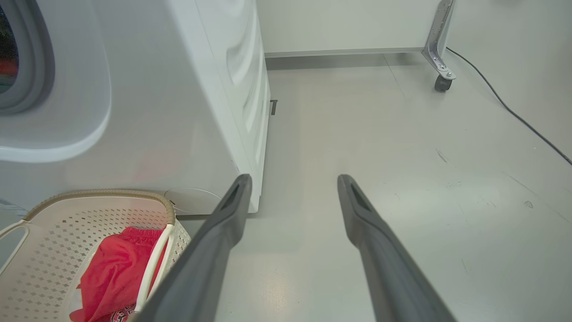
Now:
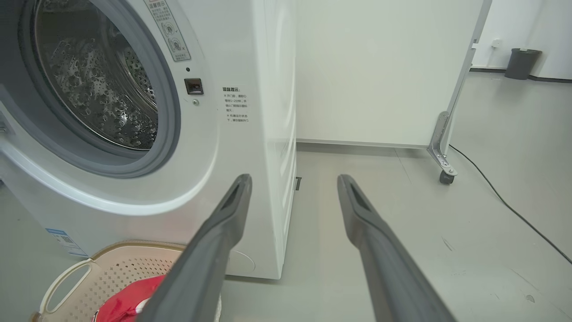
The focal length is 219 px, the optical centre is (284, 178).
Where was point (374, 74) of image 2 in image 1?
out of view
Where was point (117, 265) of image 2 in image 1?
[64, 222]
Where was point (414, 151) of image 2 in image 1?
[407, 57]
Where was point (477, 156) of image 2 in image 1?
[476, 57]
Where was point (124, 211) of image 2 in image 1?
[39, 157]
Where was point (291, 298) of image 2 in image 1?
[271, 231]
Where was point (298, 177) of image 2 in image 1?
[273, 100]
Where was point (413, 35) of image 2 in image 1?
out of view
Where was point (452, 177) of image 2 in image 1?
[449, 81]
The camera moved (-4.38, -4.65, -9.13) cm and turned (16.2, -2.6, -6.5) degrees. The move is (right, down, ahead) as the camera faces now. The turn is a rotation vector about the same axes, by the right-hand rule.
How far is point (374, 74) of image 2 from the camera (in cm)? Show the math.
In image 1: out of view, so can't triangulate
Estimated depth ≈ 81.7 cm
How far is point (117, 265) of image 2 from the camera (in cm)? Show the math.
In image 1: (64, 222)
Lens distortion: too large to triangulate
Estimated depth ≈ 48.1 cm
